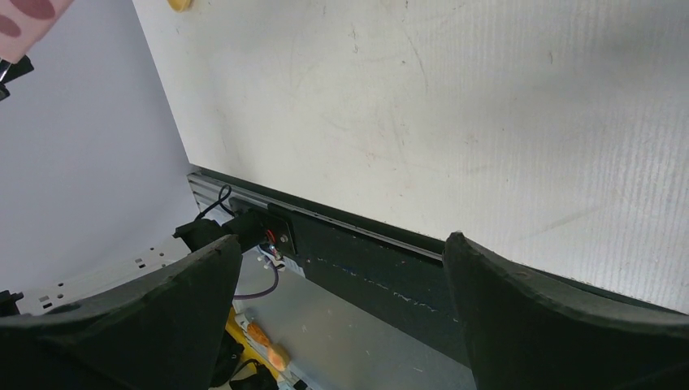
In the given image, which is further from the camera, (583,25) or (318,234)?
(318,234)

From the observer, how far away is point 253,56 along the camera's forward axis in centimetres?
45.9

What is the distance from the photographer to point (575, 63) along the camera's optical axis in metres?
0.22

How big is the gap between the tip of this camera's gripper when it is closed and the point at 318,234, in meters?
0.38

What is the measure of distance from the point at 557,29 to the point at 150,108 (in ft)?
2.54

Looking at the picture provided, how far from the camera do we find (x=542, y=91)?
0.789 ft

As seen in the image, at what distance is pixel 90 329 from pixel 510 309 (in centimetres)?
9.3

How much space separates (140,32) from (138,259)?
48.5cm

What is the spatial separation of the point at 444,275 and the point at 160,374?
331 mm

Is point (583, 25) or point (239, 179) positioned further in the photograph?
point (239, 179)

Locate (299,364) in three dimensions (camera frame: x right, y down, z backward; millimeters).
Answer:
(-106, 387, -812)

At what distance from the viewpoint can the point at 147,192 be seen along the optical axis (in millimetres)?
786

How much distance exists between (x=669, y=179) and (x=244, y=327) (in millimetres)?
981

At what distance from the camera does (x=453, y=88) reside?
0.933 ft

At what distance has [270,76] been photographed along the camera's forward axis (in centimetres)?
44.9

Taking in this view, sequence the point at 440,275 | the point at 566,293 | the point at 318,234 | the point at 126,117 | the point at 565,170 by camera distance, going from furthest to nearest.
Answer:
the point at 126,117, the point at 318,234, the point at 440,275, the point at 565,170, the point at 566,293

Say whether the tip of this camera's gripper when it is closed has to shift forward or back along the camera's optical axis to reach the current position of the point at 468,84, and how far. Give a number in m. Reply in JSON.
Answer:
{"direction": "forward", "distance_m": 0.126}

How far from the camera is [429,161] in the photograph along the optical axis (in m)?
0.33

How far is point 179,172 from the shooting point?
82.8 centimetres

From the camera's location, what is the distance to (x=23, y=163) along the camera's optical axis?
0.63 metres

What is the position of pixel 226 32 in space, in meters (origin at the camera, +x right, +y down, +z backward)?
(-0.164, -0.230, -0.483)

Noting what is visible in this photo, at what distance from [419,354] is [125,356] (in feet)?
1.50

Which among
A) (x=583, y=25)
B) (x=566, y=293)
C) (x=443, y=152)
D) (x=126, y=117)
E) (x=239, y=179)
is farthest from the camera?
(x=126, y=117)

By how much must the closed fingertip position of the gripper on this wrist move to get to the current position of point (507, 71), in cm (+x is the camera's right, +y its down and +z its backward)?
(11.8, -10.9, -10.2)

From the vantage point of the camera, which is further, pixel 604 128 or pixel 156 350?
pixel 604 128

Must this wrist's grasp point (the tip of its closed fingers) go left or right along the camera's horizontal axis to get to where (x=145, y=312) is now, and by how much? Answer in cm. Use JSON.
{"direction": "left", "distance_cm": 4.4}

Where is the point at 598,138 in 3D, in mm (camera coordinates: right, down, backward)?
(167, -39, -228)
